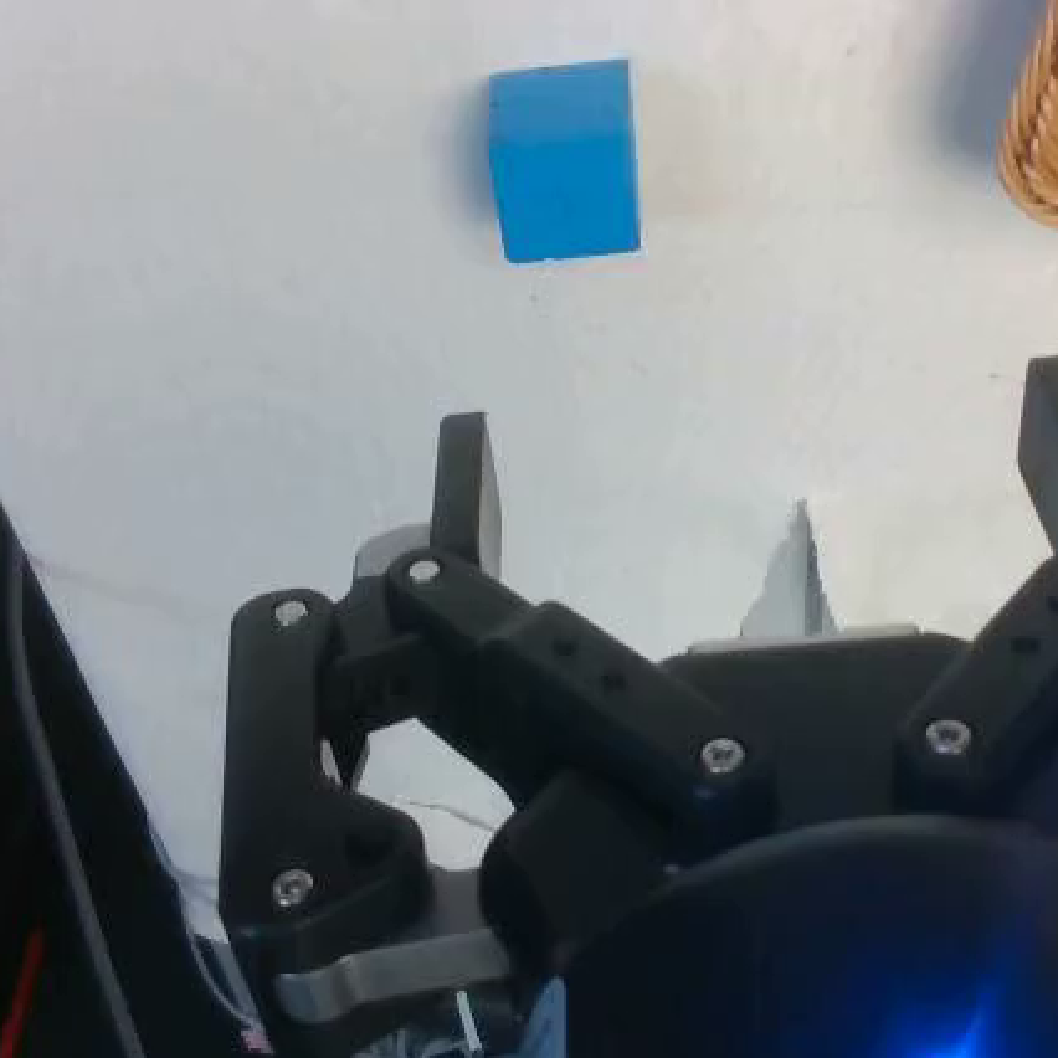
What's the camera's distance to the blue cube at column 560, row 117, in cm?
around 52.4 cm
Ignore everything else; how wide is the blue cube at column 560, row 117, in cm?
around 4.9 cm
